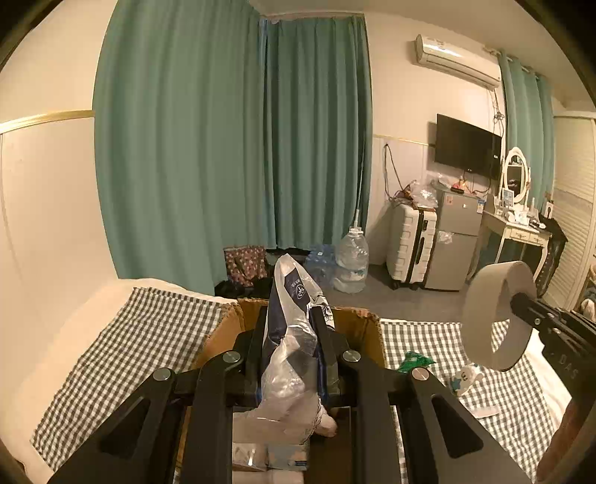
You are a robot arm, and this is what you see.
**Q: distance between the surface at [298, 394] and the surface at [189, 177], in centimeters?**
112.0 cm.

**Checking: how far is the surface at [189, 177] from my camera right now, in centimeters?**
99.5 cm.

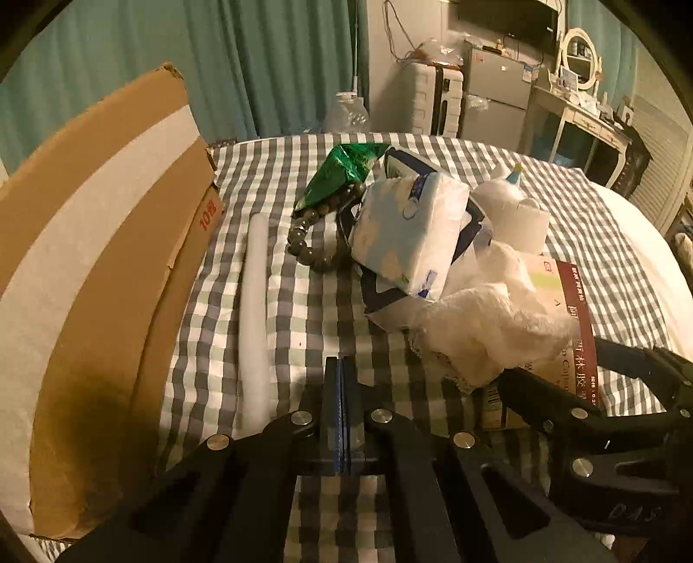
**Q: distance between the surface at [207, 380] and the surface at [354, 300], in centimeters?**
10.5 cm.

**Checking: how far is the surface at [533, 283] from my camera right now, in centimeters?**
11.6 cm.

